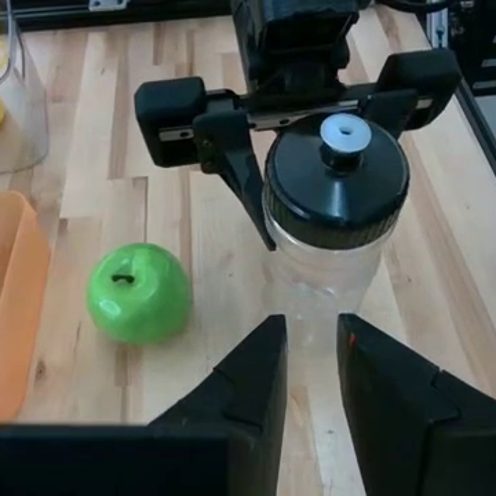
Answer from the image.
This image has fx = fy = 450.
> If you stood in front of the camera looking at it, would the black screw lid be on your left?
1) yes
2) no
1
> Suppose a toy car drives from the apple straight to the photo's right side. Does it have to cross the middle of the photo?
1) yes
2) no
1
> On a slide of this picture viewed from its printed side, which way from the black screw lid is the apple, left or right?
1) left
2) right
1
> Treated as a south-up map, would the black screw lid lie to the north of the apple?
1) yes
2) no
2
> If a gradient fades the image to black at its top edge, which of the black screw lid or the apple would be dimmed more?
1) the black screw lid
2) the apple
1
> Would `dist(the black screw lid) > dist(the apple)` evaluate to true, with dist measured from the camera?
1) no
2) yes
1
